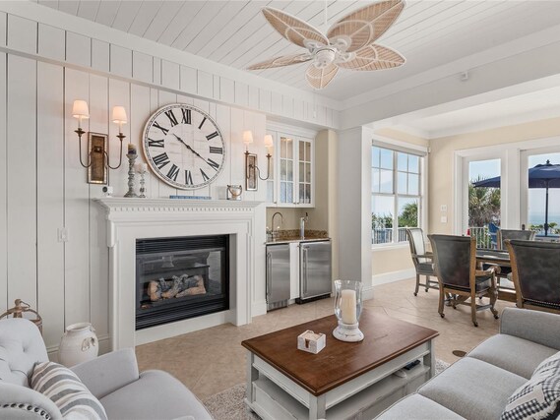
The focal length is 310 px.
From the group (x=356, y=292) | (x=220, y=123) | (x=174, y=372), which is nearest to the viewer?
(x=356, y=292)

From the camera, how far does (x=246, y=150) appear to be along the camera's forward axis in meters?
3.88

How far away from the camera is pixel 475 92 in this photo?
3.29 metres

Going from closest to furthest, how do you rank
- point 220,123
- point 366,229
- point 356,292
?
1. point 356,292
2. point 220,123
3. point 366,229

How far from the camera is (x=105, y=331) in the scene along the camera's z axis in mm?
2911

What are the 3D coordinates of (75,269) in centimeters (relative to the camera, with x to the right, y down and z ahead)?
(-184, 53, 276)

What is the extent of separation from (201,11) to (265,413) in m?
3.00

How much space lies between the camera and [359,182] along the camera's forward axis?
4.54 m

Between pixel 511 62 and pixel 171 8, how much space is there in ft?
10.6

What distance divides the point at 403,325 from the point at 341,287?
616mm

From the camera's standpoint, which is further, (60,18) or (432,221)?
(432,221)

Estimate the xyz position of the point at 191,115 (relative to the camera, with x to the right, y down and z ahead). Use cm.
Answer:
(-98, -105, 342)

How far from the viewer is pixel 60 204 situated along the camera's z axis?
8.86ft

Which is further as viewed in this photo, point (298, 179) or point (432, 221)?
point (432, 221)

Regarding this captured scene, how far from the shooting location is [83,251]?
2.80 meters

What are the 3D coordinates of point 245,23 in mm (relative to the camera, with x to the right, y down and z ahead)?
(-306, -1663, 2735)

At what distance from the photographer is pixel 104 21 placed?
272 centimetres

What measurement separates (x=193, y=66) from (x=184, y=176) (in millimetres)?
1188

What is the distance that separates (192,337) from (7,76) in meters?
2.84

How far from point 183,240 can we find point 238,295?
0.90m

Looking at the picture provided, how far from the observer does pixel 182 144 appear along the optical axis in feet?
11.0

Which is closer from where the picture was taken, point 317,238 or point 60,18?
point 60,18

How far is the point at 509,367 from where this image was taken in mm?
1674
